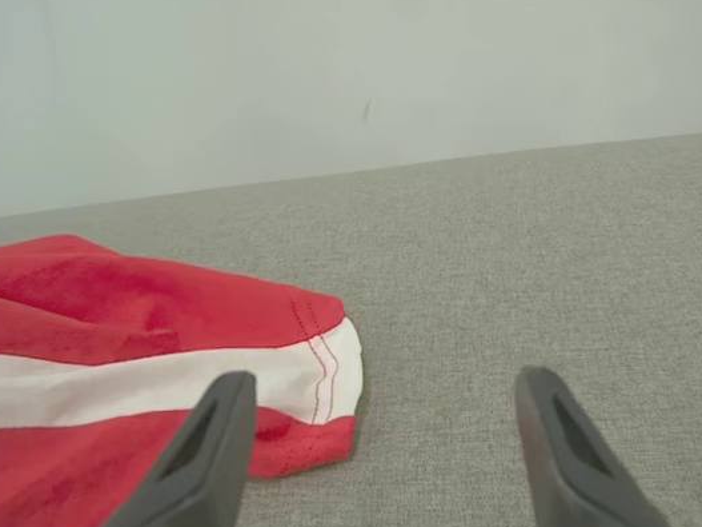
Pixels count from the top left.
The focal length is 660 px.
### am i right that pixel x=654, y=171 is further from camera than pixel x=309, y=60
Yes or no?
no

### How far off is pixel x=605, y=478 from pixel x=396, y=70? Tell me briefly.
Approximately 575 mm.

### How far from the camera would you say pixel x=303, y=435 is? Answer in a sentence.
It's about 210 mm away.

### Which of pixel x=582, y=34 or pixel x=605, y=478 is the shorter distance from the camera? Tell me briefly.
Pixel x=605, y=478.

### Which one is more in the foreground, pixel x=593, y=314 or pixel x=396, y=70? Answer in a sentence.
Pixel x=593, y=314 is closer to the camera.

